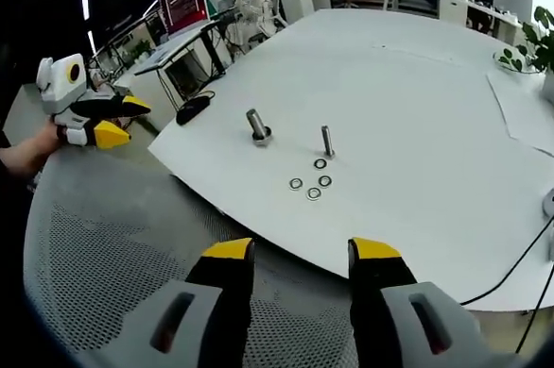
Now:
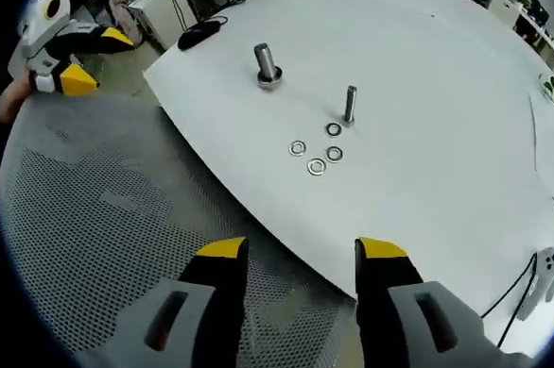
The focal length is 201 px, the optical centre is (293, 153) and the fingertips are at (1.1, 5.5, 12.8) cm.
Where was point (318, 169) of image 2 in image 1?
[315, 195]
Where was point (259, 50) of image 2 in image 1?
[250, 115]
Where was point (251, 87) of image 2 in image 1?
[247, 145]
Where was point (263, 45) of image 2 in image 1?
[252, 111]
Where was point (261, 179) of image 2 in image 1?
[271, 213]
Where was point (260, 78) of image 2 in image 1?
[254, 138]
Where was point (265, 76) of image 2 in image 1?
[258, 136]
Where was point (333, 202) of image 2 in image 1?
[332, 217]
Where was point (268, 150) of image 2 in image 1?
[272, 190]
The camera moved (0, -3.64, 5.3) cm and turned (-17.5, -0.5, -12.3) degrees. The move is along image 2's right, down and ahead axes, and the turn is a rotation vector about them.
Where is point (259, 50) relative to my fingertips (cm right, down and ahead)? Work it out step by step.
Same point in image 1: (250, 115)
Lens distortion: too large to triangulate
Depth ≈ 21.7 cm
Right of the camera ≈ -4.1 cm
Down from the camera ≈ -12.5 cm
From the fingertips = (right, down, depth) − fingertips = (-4.1, -12.5, 21.7) − (1.1, 5.5, 12.8) = (-5.2, -18.0, 8.9) cm
Between the fingers? no
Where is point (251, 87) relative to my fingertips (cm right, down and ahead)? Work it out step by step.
Same point in image 1: (247, 145)
Lens distortion: too large to triangulate
Depth ≈ 27.9 cm
Right of the camera ≈ -6.2 cm
Down from the camera ≈ -9.8 cm
From the fingertips = (right, down, depth) − fingertips = (-6.2, -9.8, 27.9) − (1.1, 5.5, 12.8) = (-7.3, -15.3, 15.1) cm
Between the fingers? no
